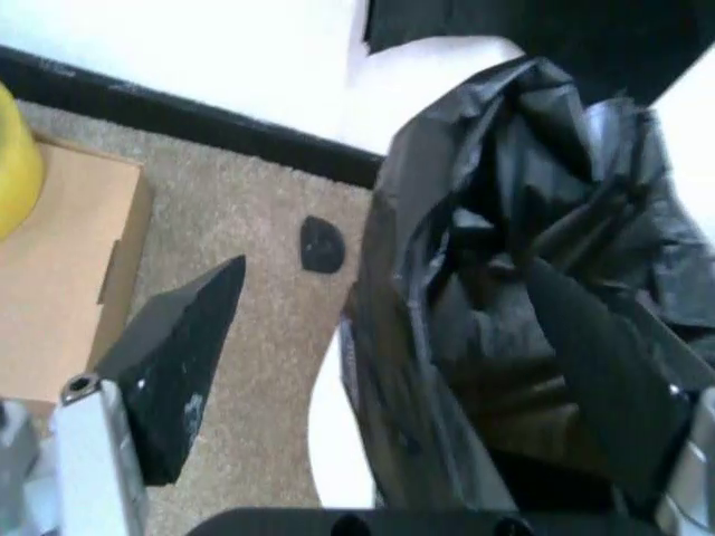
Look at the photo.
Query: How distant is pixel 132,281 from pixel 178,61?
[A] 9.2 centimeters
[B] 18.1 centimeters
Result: [B]
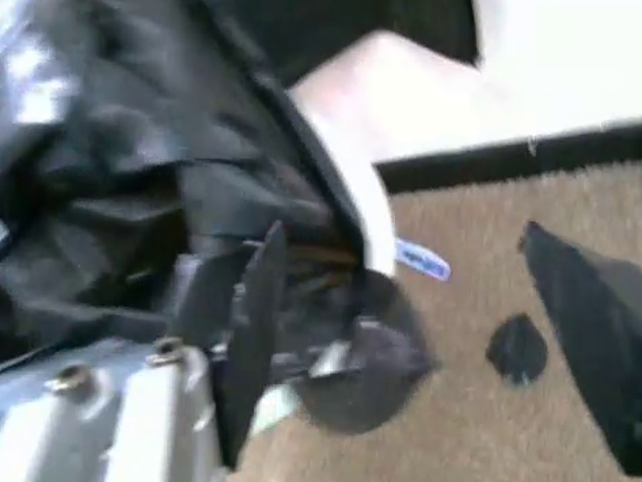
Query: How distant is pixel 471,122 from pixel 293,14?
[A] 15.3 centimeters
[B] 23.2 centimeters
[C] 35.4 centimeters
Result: [B]
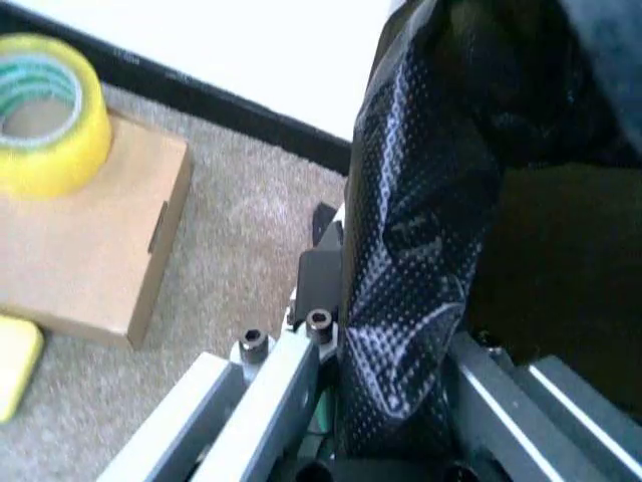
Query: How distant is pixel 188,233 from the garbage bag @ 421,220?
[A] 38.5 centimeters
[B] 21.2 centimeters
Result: [A]
